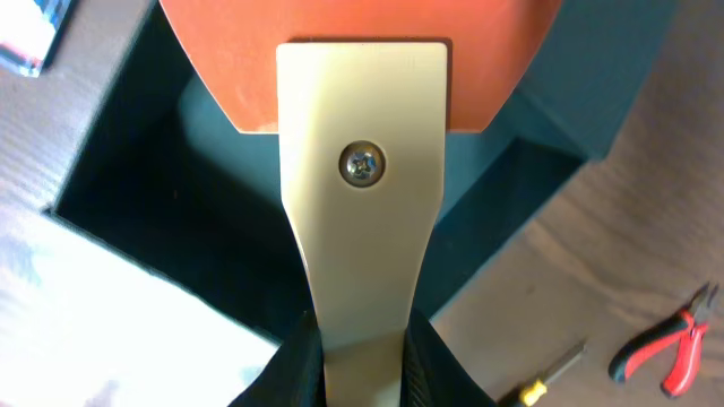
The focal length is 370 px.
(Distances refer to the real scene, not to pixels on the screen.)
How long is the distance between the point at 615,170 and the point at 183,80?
0.983ft

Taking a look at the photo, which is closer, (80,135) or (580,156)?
(580,156)

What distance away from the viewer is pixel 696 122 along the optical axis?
0.255m

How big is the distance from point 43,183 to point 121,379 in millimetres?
174

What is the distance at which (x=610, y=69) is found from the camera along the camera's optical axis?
0.177 meters

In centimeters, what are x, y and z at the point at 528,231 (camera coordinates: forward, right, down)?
(27.8, 12.9, 2.2)

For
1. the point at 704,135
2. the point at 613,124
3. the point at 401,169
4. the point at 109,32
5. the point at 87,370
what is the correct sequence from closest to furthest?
the point at 401,169 < the point at 613,124 < the point at 109,32 < the point at 704,135 < the point at 87,370

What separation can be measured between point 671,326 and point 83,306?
0.478 meters

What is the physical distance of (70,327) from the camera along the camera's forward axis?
0.288m

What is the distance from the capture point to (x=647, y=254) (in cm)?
28.9

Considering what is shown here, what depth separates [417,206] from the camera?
0.073m

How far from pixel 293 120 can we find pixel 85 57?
23.3 centimetres

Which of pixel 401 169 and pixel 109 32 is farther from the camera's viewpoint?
pixel 109 32

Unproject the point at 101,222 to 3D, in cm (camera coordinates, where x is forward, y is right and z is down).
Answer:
(18.3, -12.9, 1.0)

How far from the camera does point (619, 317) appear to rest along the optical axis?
0.308 metres

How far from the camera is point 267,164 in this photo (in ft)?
0.812

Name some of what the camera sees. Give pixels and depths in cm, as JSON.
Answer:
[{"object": "yellow-tipped screwdriver", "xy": [546, 377], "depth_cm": 32.6}]

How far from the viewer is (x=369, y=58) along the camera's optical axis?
0.214 feet
